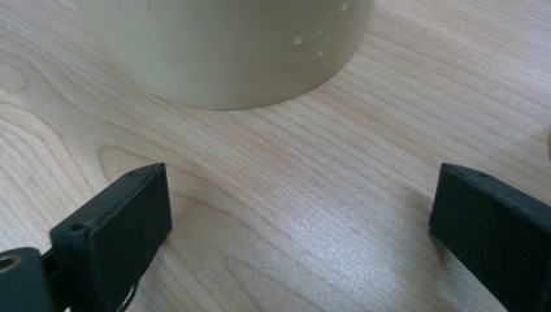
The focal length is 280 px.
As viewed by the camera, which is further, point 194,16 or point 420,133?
point 420,133

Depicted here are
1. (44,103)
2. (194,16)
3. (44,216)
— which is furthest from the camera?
(44,103)

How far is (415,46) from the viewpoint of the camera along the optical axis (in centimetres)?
13.6

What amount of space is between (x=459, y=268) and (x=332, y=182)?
0.161ft

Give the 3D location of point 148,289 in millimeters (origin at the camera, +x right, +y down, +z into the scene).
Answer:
(-40, 42, 89)

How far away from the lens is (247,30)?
0.273 feet

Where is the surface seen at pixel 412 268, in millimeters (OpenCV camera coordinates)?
(45, 36, 91)

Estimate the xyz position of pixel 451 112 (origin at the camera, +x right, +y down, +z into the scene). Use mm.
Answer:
(75, -19, 118)

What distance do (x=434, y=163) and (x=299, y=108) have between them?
0.057m

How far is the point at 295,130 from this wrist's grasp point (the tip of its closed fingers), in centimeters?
1.9

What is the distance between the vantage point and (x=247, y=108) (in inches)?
4.69

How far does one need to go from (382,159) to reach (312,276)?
0.168ft

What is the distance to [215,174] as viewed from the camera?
10.6 centimetres

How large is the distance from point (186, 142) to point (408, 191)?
8.7cm

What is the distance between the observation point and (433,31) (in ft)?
0.461

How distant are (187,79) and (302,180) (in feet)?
0.183

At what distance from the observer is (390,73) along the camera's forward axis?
5.06 inches

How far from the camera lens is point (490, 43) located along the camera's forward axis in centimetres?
13.7

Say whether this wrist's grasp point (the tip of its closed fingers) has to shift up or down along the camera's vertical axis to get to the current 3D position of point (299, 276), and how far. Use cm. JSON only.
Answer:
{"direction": "down", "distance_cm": 3.0}

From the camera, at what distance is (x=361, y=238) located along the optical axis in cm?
9.6

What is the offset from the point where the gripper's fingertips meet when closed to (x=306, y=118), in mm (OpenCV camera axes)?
(4, -24, 5)

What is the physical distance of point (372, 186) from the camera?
10.4 centimetres

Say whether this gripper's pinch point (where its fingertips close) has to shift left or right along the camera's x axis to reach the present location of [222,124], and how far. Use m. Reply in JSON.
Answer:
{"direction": "left", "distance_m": 0.030}

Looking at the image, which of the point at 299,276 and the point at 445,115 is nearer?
the point at 299,276

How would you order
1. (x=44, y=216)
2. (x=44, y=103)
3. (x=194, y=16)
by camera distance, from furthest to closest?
1. (x=44, y=103)
2. (x=44, y=216)
3. (x=194, y=16)

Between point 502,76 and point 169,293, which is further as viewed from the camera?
point 502,76
